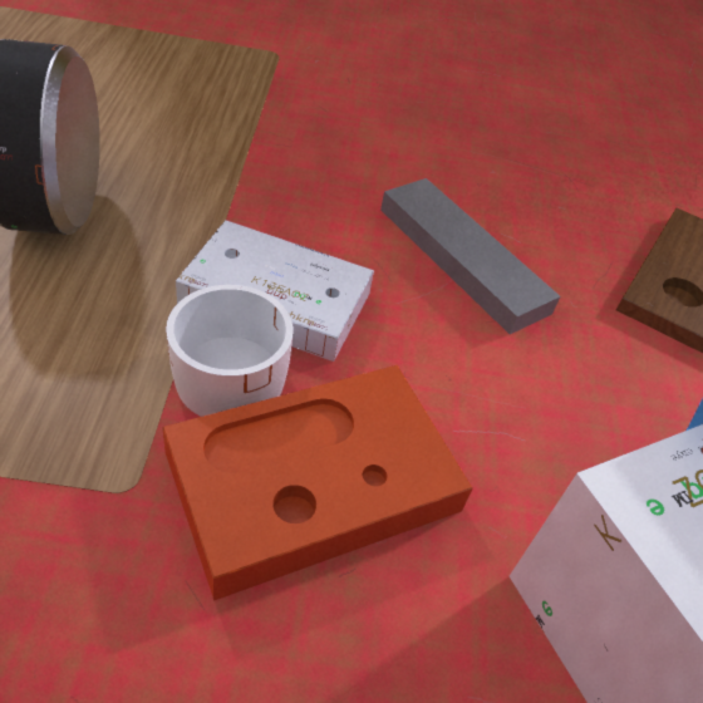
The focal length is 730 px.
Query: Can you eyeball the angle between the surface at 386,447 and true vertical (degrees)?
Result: 90
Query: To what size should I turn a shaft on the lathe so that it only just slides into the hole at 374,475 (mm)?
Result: 9
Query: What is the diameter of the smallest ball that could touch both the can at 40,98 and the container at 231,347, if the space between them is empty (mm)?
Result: 77
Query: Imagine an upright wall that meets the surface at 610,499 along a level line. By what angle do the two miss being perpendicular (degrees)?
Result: 0
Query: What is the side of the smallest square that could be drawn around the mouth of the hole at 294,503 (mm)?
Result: 16
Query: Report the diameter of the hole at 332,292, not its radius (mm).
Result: 7
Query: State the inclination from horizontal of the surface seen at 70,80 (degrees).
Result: 90
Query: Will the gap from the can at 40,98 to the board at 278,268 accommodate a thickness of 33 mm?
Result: Yep
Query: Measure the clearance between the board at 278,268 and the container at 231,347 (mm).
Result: 5
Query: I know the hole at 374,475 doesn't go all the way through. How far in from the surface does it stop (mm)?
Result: 4
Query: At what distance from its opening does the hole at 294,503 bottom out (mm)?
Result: 8
